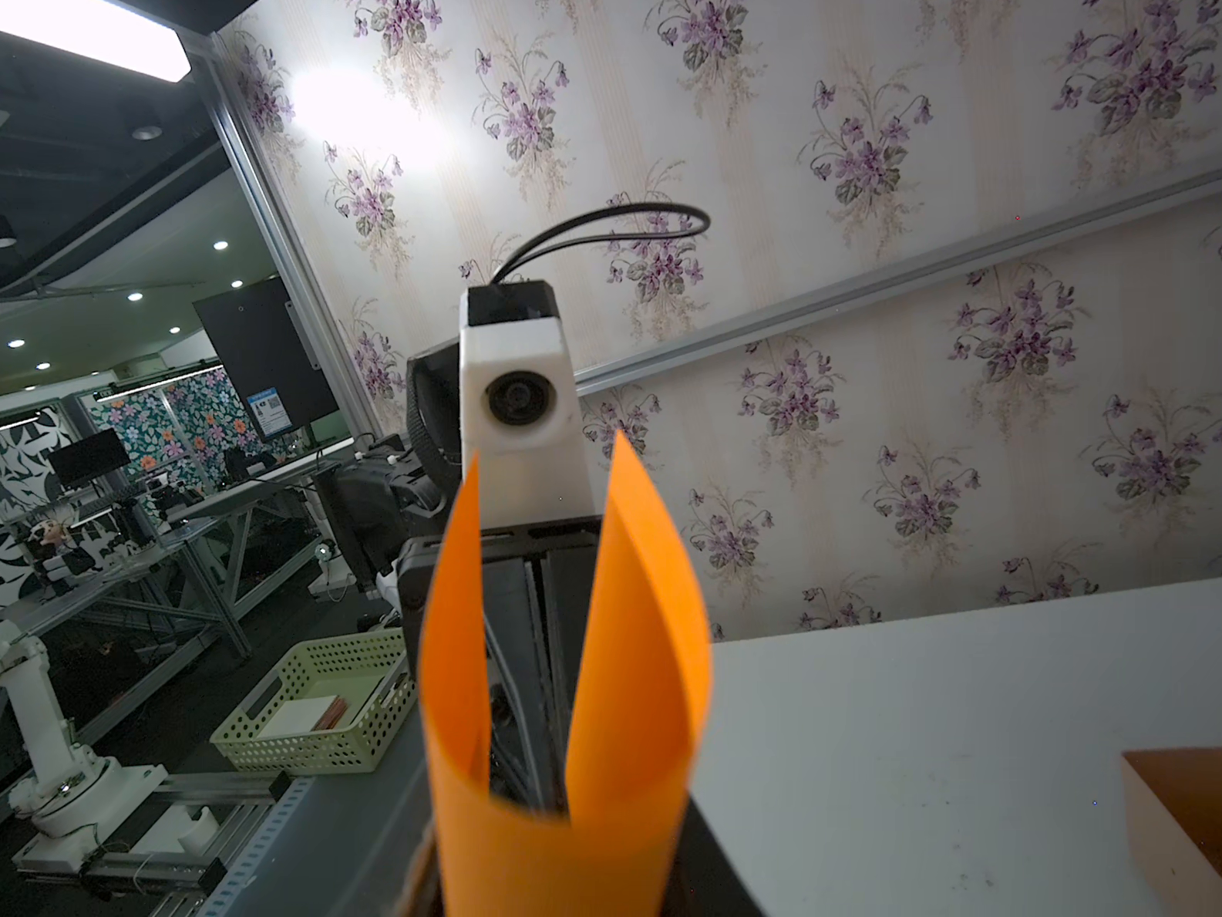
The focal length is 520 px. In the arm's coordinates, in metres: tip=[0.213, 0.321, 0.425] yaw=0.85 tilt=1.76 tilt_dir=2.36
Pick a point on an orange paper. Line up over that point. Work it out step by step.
Orange paper: pixel (641, 741)
Where the gripper would land: (538, 747)
Offset right in the image ≈ 0.020 m
Offset up in the image ≈ -0.016 m
Image right, in the arm's axes = (cos(yaw), sin(yaw)) = (cos(0.85), sin(0.85)) = (0.660, 0.751)
Image up, in the arm's axes = (-sin(yaw), cos(yaw)) = (-0.751, 0.660)
Move = offset right × image right + offset up × image up = 0.020 × (0.660, 0.751) + (-0.016) × (-0.751, 0.660) = (0.025, 0.004) m
Target = tip + move = (0.213, 0.321) + (0.025, 0.004) = (0.238, 0.325) m
Distance to move = √(0.025² + 0.004²) = 0.025 m
Lined up before the move (within 0.02 m)? 0.025 ≥ 0.02, so no
